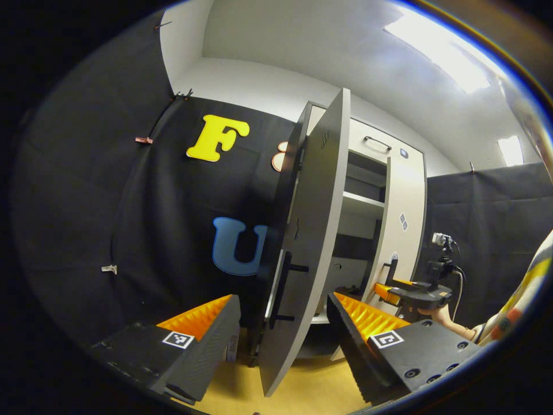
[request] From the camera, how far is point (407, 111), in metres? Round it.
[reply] 1.44
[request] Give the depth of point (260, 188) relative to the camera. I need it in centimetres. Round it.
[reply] 91
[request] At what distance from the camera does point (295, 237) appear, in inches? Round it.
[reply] 14
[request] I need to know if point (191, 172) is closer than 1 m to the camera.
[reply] Yes.
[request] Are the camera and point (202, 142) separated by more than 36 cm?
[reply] Yes.
